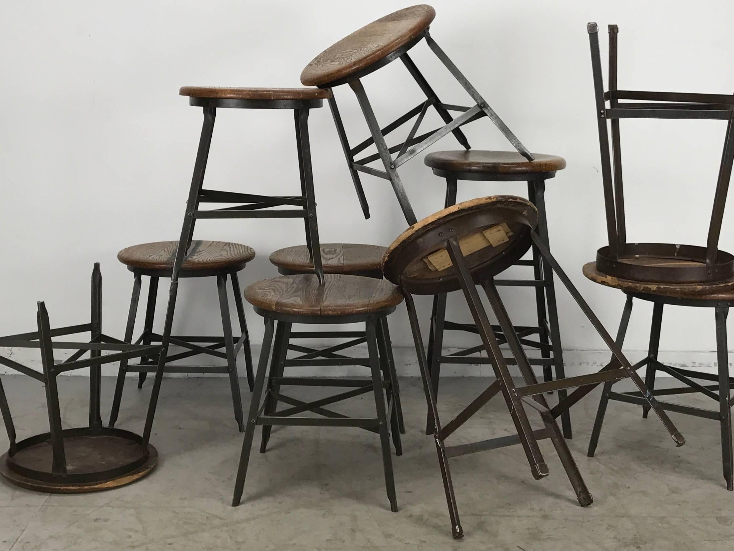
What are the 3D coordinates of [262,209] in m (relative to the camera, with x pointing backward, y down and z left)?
(-3.98, -0.31, 0.49)

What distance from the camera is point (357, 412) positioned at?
3724mm

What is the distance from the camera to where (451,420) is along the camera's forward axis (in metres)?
3.30

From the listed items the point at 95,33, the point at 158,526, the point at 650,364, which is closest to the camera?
the point at 158,526

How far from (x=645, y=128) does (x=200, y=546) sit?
285 centimetres

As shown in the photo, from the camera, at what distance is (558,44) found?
4034 mm

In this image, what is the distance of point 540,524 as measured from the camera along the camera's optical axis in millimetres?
2657

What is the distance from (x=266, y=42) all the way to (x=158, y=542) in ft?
7.99

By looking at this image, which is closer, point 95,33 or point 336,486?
point 336,486

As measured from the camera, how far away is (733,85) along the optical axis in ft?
13.3

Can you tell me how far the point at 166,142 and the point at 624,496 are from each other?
8.66 ft

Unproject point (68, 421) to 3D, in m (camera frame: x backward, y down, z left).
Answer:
(-3.56, 0.61, 1.25)

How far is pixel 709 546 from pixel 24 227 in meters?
3.39

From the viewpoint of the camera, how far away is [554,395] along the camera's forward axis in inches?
159

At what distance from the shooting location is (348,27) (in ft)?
13.2

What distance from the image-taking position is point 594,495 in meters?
2.88

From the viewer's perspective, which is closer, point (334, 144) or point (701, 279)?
point (701, 279)

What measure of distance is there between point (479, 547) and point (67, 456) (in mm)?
1566

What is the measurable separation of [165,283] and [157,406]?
0.72m

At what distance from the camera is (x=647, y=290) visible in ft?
9.42

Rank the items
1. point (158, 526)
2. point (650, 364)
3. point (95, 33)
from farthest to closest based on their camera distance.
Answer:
point (95, 33) > point (650, 364) > point (158, 526)

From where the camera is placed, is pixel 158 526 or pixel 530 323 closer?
pixel 158 526

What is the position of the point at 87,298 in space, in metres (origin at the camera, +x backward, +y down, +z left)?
(-4.27, 0.11, 1.41)
